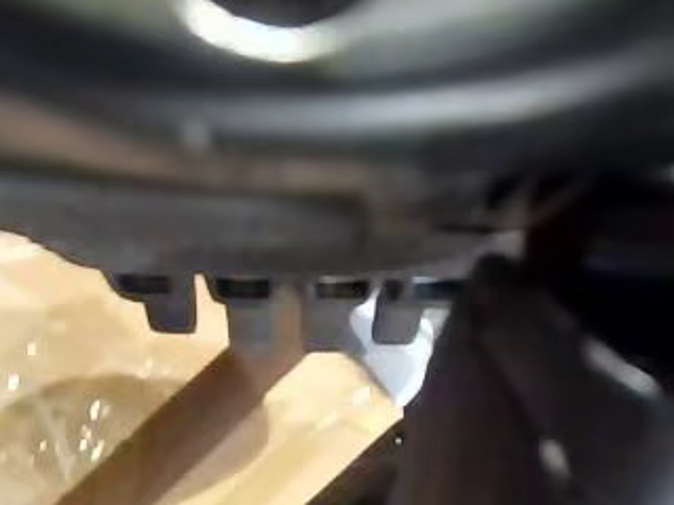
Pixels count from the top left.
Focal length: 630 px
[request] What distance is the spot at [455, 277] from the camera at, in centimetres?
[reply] roughly 8.7 cm
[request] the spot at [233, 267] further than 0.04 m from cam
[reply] yes
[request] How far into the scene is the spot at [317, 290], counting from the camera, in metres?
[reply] roughly 0.108 m
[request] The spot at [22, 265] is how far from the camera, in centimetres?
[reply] roughly 22.0 cm
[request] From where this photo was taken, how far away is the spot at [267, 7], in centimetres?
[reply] roughly 5.2 cm
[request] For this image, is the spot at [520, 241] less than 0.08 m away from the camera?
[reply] yes
